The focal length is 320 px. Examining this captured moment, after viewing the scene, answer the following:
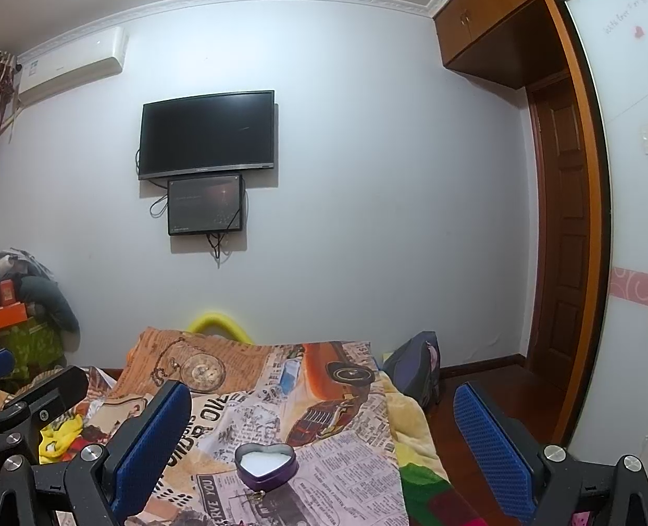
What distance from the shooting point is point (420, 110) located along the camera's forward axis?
1.706 metres

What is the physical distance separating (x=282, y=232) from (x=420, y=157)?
2.917 ft

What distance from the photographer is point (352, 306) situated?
1.742 metres

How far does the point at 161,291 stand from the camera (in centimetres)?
157.2

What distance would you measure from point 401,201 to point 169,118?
1334 millimetres

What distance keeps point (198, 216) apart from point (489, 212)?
5.561ft

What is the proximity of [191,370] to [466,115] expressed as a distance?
6.619 ft

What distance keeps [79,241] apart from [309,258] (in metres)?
1.340

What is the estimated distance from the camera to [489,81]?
176.0 cm

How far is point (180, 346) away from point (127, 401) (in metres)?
0.239

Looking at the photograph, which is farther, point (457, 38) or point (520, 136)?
point (520, 136)

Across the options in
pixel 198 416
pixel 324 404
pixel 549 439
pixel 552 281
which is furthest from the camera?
pixel 552 281

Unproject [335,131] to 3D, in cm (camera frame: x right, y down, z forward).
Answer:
(6.4, -71.4, 164.4)

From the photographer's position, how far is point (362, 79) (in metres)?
1.638

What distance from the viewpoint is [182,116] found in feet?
4.732

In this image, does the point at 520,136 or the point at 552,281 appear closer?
the point at 552,281

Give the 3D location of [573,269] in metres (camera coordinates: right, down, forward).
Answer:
(1.492, -0.006, 1.503)

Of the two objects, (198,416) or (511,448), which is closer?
(511,448)

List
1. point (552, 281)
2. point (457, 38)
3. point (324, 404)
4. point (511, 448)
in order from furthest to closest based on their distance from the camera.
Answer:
point (552, 281) > point (457, 38) > point (324, 404) > point (511, 448)

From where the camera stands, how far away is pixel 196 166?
1.482m

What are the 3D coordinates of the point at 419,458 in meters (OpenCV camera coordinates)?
(0.173, 0.343, 0.480)

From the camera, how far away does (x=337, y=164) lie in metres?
1.664

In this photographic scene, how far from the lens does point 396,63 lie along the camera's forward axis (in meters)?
1.657
